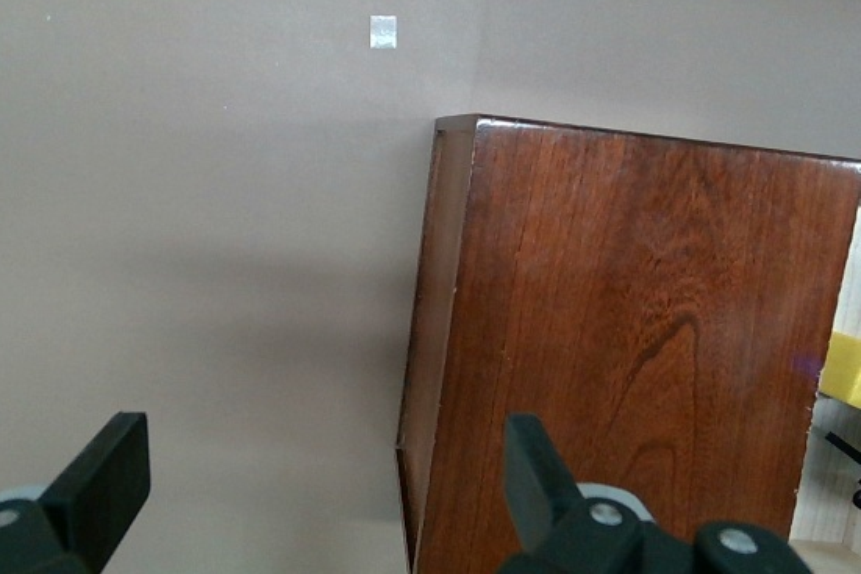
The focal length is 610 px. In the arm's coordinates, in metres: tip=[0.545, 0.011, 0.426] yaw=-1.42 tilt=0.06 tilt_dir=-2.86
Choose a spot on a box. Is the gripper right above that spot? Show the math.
Box: at (628, 341)
Where the gripper would land: (352, 203)
Gap right in the picture ≈ 0.184 m
Gap up in the picture ≈ -0.065 m
Picture right, in the arm's axes = (cos(yaw), sin(yaw)) = (cos(-1.42), sin(-1.42)) = (0.150, -0.989)
Picture up, in the arm's axes = (-sin(yaw), cos(yaw)) = (0.989, 0.150)
Move = gap right × picture right + gap up × picture up = 0.184 × (0.150, -0.989) + (-0.065) × (0.989, 0.150) = (-0.037, -0.192) m
Goal = tip + move = (0.545, 0.011) + (-0.037, -0.192) = (0.508, -0.181) m
Length of the move = √((-0.037)² + (-0.192)²) = 0.196 m
Lined up (within 0.02 m)? 0.196 ≥ 0.02, so no
